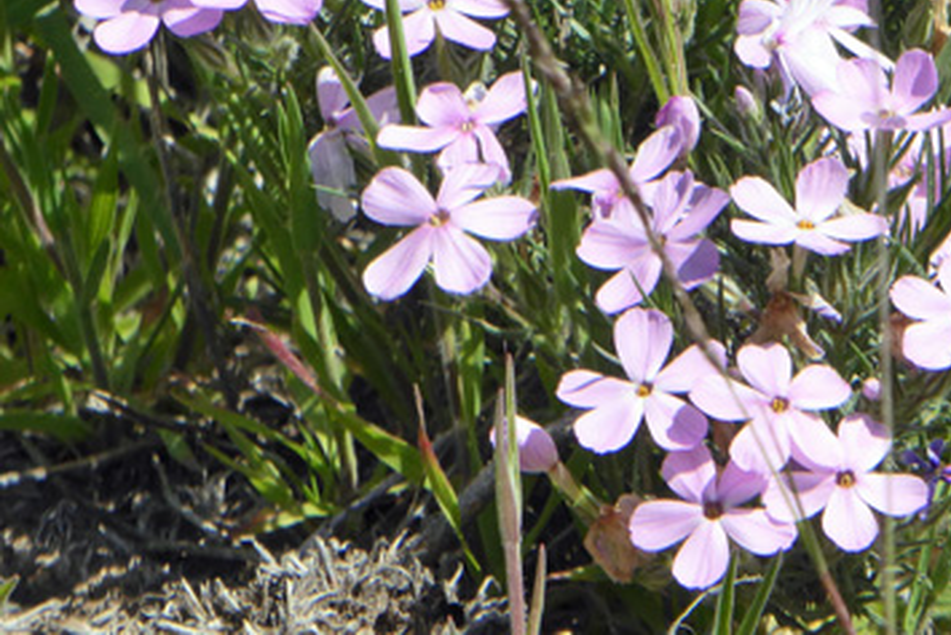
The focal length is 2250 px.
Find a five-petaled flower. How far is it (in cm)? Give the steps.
Location: (440, 229)
Edges: (368, 263), (531, 204)
Apparent size = √((531 − 368)² + (263 − 204)²) = 173 px
Actual size ≈ 2.3 cm
Distance from the camera = focal length × actual size / apparent size = 2250 × 2.3 / 173 = 29.9 cm
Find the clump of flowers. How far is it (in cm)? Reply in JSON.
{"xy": [791, 81], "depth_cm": 30.9}
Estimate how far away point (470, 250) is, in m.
0.298
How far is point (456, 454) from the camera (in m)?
0.341
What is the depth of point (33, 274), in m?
0.377
